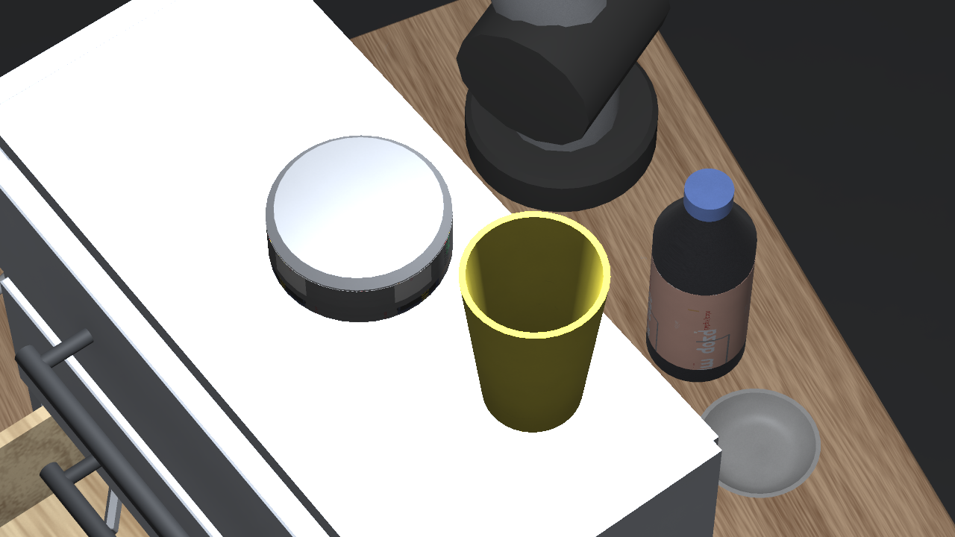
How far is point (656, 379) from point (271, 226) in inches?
7.35

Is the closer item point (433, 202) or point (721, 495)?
point (433, 202)

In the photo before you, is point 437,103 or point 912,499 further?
point 437,103

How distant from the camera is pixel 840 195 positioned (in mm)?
3464

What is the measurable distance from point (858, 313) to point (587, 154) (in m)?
1.120

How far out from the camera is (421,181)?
1.619 meters

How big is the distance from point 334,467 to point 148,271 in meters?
0.136

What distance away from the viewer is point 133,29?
1.711 meters

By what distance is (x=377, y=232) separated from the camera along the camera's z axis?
5.263ft

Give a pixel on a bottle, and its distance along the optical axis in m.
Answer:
(700, 280), 2.161 m

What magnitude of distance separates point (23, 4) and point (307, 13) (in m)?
1.922

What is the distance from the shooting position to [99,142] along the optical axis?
1674mm

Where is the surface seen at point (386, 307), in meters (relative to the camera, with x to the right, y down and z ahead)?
(-0.041, 0.018, 1.607)

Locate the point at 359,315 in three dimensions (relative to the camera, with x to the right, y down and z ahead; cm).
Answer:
(-5.3, 2.1, 160.9)

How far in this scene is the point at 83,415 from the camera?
165.8 centimetres

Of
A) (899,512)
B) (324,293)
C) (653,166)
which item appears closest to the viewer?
(324,293)

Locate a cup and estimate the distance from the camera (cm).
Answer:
(533,295), 157.8 cm

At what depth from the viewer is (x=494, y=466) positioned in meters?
1.578

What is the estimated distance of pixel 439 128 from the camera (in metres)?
2.368
